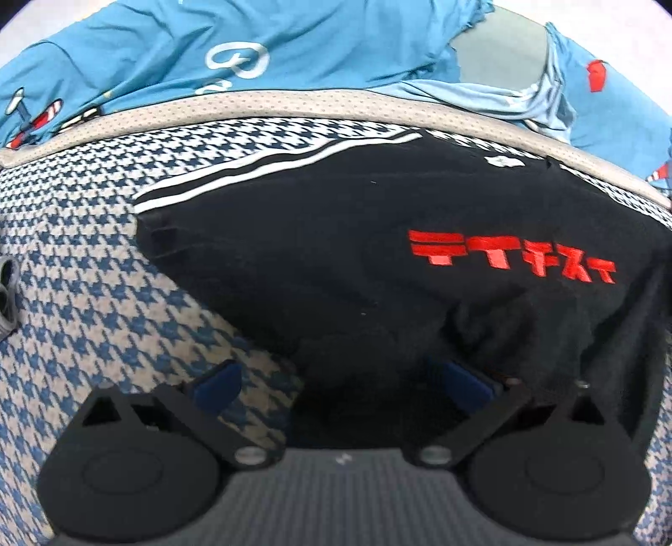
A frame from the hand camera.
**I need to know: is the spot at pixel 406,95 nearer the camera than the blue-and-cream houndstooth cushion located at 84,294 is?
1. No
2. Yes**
1

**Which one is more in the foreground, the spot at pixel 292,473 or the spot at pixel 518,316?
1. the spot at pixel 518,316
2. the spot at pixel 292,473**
2

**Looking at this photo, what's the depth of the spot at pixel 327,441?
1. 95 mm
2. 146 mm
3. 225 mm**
2

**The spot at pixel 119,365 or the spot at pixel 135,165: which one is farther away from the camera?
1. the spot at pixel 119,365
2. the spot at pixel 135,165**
2

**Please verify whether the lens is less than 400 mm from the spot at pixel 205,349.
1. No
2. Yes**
2

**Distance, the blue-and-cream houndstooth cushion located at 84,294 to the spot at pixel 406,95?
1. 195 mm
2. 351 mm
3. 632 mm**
2

